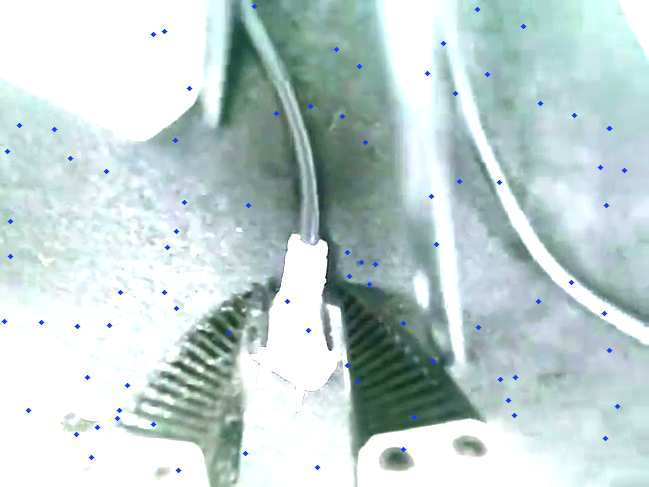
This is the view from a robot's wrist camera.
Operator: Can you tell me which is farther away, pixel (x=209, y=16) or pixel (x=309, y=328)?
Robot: pixel (x=309, y=328)
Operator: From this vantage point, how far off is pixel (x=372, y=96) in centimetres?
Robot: 8
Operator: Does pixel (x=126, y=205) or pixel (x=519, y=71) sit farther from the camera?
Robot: pixel (x=126, y=205)
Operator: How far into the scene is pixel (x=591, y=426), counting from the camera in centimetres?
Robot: 12
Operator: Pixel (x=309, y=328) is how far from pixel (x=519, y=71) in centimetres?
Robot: 7
